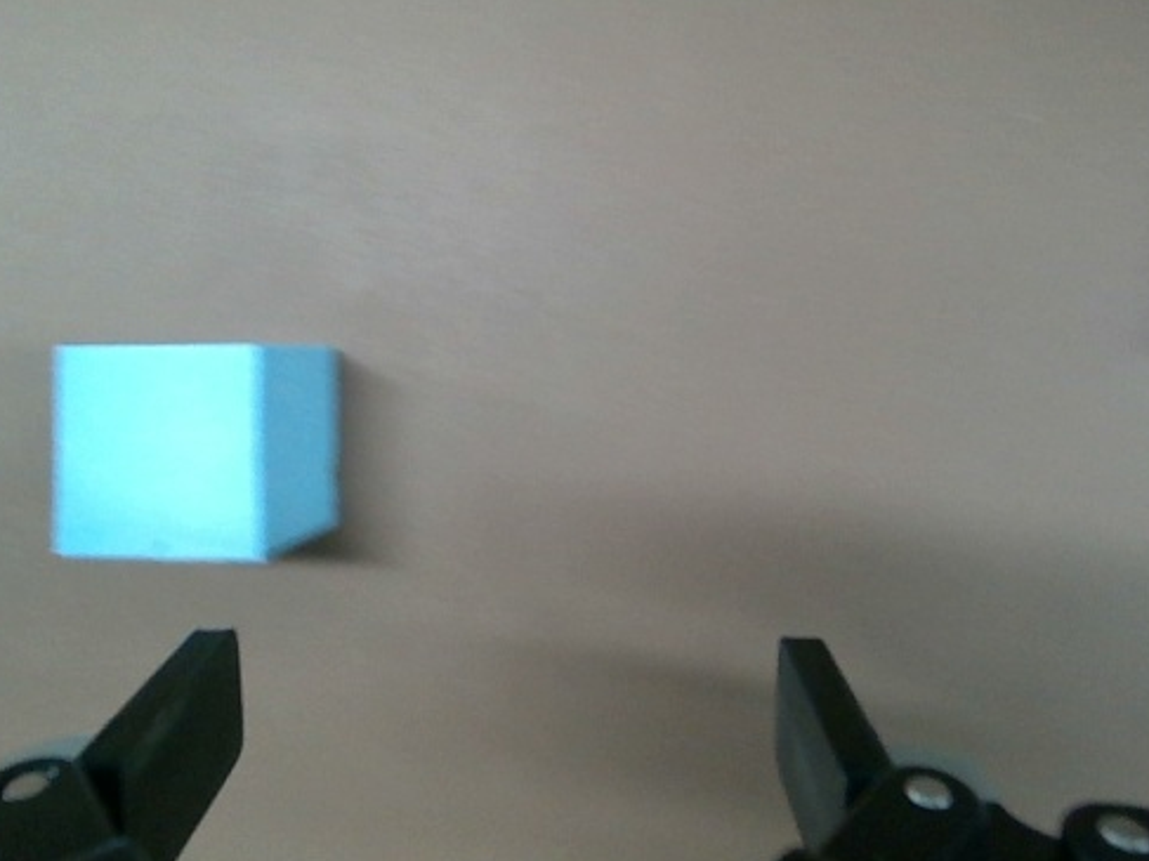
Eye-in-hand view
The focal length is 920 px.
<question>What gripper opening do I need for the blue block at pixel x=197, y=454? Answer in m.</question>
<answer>0.058 metres</answer>
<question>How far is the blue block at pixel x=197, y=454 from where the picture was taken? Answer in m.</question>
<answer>0.249 metres</answer>
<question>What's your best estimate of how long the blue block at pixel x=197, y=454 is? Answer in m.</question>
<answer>0.082 metres</answer>
